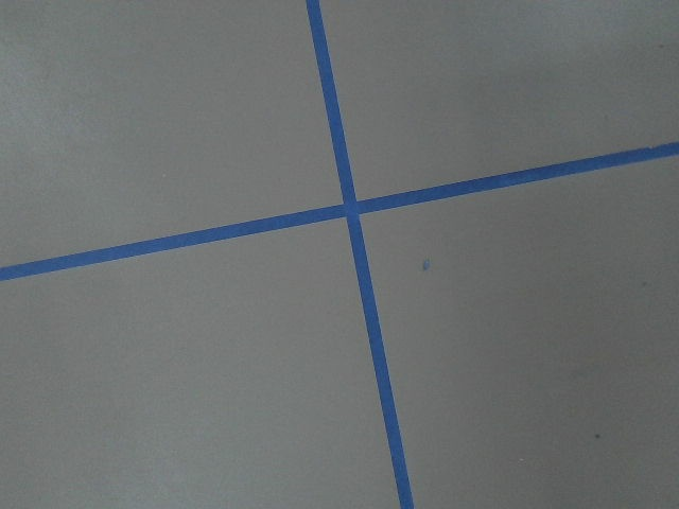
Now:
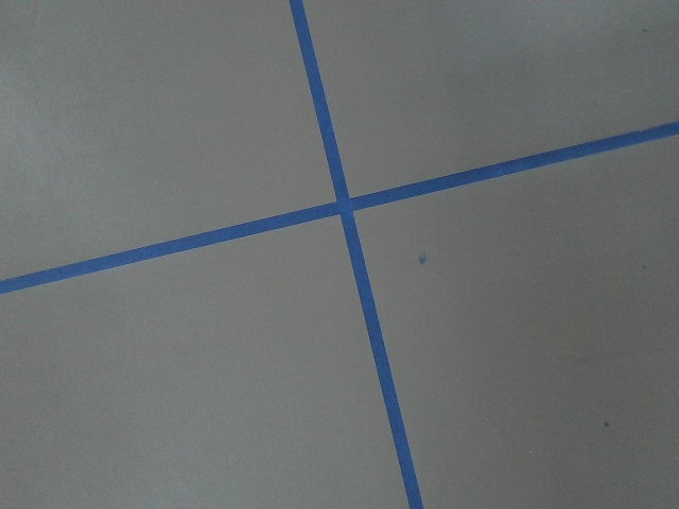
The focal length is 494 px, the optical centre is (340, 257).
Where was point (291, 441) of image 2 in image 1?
[287, 438]
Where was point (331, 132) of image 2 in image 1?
[341, 133]
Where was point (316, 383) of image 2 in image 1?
[315, 382]
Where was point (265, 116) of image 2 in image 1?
[276, 114]
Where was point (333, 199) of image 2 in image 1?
[340, 202]
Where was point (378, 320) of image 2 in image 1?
[379, 324]
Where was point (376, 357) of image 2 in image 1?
[375, 360]
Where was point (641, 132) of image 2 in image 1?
[650, 148]
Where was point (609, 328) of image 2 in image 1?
[606, 342]
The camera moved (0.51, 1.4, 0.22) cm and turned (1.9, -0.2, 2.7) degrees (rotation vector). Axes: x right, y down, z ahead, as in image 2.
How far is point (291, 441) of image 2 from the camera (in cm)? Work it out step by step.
Match in image 1: (287, 438)
Lens distortion: small
Corrected for the turn = (287, 438) rotated by (-1.9, 0.2, -2.7) degrees = (297, 459)
Disparity in y = 459 - 441 = 18 px
Pixels from centre = 459 - 257 = 202 px
Depth = (focal length * move down - pixels from centre * move ahead) / disparity = (494 * 1.4 - 202 * 0.22) / 18 = (691.6 - 44.44) / 18 = 647.16 / 18 = 36.0 cm
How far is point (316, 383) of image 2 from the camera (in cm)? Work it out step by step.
Match in image 1: (315, 382)
Lens distortion: small
Corrected for the turn = (315, 382) rotated by (-1.9, 0.2, -2.7) degrees = (323, 401)
Disparity in y = 401 - 383 = 18 px
Pixels from centre = 401 - 257 = 144 px
Depth = (focal length * move down - pixels from centre * move ahead) / disparity = (494 * 1.4 - 144 * 0.22) / 18 = (691.6 - 31.68) / 18 = 659.92 / 18 = 36.7 cm
